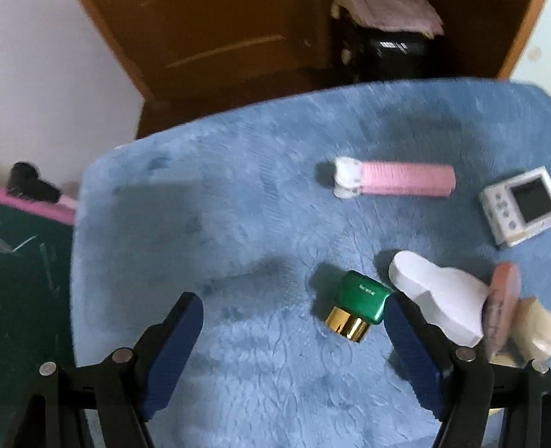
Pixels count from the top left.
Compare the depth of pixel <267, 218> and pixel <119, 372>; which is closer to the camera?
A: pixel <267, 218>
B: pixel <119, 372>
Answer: B
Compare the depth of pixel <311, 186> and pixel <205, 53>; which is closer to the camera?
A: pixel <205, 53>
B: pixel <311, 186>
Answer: B
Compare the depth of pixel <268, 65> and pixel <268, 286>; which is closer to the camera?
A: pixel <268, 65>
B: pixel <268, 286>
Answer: B
